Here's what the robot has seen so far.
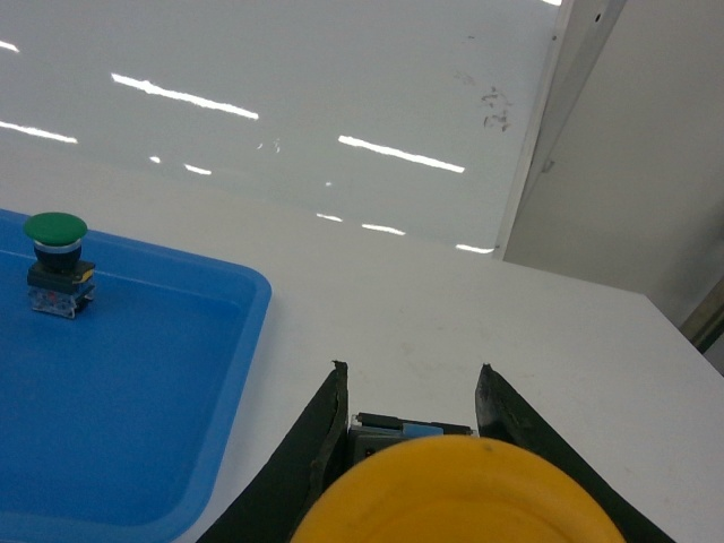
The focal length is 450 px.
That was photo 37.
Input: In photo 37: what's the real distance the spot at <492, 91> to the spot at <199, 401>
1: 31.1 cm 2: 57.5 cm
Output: 2
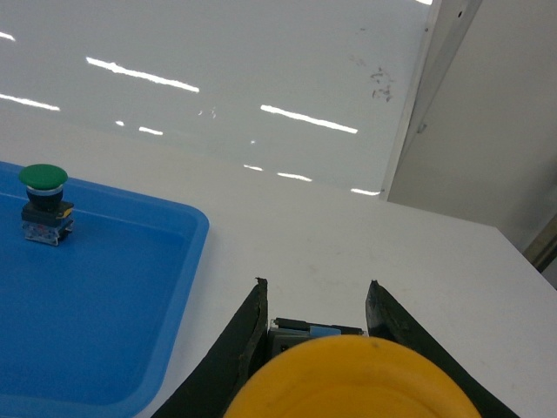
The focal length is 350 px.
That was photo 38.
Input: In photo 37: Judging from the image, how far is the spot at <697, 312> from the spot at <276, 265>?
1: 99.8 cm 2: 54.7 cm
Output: 1
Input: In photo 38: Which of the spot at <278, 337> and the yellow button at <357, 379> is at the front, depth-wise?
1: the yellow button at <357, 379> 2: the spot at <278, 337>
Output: 1
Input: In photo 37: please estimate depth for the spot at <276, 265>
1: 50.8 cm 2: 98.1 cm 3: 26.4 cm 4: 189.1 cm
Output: 1
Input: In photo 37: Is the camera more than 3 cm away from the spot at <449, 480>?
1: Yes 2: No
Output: 1
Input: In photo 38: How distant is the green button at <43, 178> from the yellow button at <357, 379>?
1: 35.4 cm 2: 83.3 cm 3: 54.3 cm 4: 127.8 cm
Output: 1
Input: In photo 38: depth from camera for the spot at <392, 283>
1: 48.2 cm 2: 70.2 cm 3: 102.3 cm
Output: 1
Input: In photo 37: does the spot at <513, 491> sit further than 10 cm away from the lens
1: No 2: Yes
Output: 1
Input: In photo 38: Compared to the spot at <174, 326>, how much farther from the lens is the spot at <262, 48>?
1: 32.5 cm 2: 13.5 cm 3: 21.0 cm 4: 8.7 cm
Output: 1
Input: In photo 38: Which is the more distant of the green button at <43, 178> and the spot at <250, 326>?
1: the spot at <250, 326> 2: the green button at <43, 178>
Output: 2
